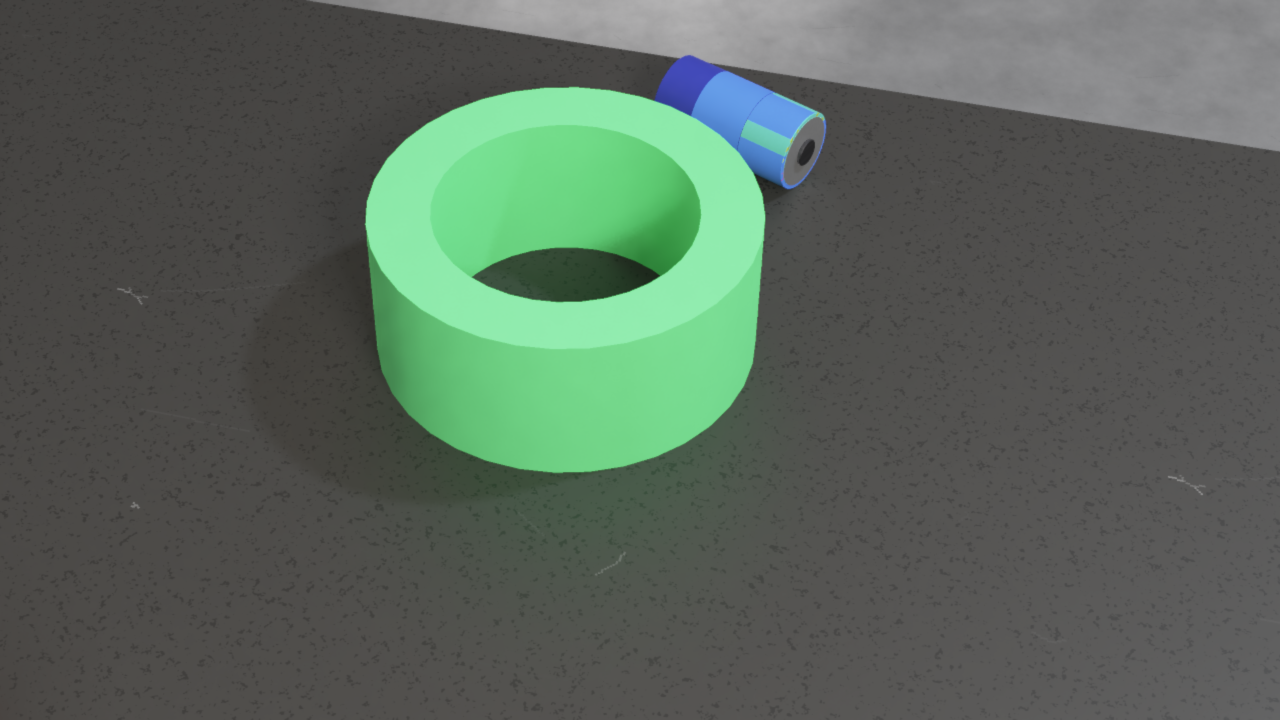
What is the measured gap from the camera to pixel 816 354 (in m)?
0.627

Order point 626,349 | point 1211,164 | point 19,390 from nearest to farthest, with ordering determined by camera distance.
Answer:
point 626,349, point 19,390, point 1211,164

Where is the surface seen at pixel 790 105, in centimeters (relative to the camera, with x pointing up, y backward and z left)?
(8.0, -66.9, -4.7)

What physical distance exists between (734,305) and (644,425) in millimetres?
41

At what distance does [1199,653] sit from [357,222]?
28.5cm

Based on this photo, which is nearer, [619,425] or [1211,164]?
[619,425]

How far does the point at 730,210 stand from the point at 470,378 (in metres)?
0.089

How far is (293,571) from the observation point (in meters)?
0.565

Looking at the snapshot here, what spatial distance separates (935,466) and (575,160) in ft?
0.461

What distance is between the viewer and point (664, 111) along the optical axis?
63.0 cm

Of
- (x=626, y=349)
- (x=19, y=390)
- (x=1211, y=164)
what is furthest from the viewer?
(x=1211, y=164)

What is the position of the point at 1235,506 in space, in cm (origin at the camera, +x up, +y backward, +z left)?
(-4.0, -58.7, -16.4)

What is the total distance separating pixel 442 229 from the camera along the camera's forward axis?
2.026 feet

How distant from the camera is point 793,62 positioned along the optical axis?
1.847 metres

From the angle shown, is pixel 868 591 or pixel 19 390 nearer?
pixel 868 591

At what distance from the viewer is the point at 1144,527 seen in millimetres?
581

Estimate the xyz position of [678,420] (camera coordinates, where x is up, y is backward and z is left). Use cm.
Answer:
(-1.7, -59.2, -1.1)

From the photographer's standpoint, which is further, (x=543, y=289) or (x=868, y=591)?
(x=543, y=289)

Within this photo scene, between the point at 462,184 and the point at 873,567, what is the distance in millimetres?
164

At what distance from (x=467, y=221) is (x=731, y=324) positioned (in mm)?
94

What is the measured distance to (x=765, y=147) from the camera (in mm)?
665

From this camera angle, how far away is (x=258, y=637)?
0.549m

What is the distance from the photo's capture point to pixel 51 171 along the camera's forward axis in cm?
67.9
